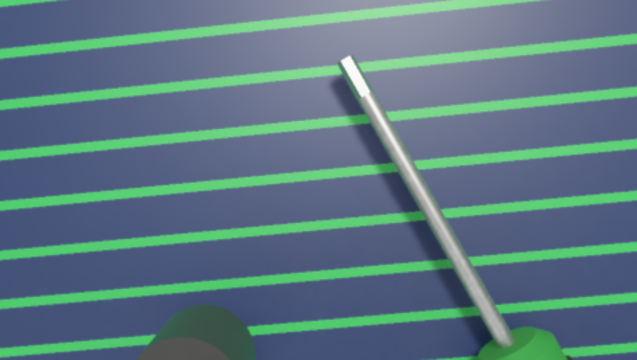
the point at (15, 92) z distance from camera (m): 0.19
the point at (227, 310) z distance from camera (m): 0.19
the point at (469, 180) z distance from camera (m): 0.19
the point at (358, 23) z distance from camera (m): 0.19
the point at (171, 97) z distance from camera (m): 0.19
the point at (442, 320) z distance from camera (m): 0.19
